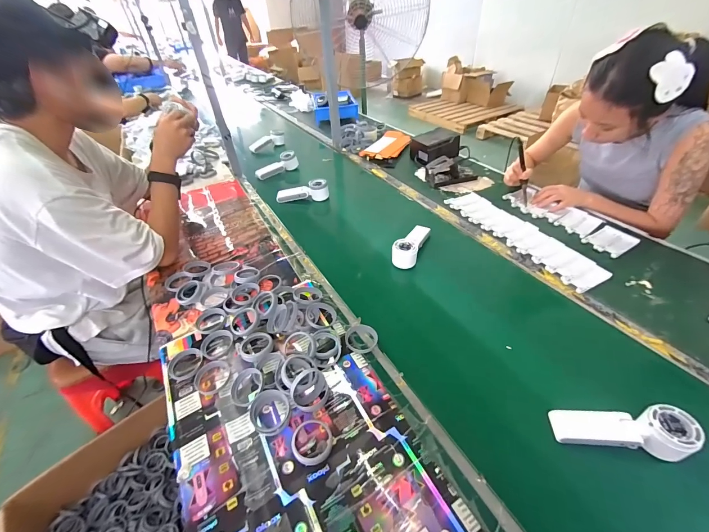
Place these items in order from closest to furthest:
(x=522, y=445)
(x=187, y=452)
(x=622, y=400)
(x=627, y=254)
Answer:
(x=187, y=452) → (x=622, y=400) → (x=522, y=445) → (x=627, y=254)

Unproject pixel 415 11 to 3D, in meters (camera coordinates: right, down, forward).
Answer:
(0.348, -1.443, 1.780)

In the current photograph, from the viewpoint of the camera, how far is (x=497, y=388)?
62.5 cm

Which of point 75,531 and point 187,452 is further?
point 75,531

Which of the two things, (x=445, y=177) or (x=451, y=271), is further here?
(x=445, y=177)

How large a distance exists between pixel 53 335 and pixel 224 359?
20.09 inches

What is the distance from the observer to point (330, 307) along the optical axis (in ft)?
2.105

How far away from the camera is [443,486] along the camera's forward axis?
0.406 meters

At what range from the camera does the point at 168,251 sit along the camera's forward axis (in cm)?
75.9

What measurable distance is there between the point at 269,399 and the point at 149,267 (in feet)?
1.495

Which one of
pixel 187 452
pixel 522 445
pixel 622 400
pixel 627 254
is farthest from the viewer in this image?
pixel 627 254

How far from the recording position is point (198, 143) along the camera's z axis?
51.85 inches

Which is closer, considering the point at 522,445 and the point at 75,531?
the point at 522,445

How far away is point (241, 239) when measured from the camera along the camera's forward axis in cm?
84.8

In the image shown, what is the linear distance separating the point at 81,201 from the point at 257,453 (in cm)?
57.2

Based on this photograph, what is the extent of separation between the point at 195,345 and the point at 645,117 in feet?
3.416

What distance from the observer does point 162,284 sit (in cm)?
72.9

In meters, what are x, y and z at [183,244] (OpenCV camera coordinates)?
(-0.471, -0.058, 0.865)

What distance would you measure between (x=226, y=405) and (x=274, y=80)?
253.7 centimetres

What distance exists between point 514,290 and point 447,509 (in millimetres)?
464

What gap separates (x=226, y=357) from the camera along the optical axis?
0.577 metres

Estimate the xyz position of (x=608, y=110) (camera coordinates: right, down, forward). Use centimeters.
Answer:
(54.6, -33.4, 67.5)

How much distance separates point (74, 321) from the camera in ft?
2.522
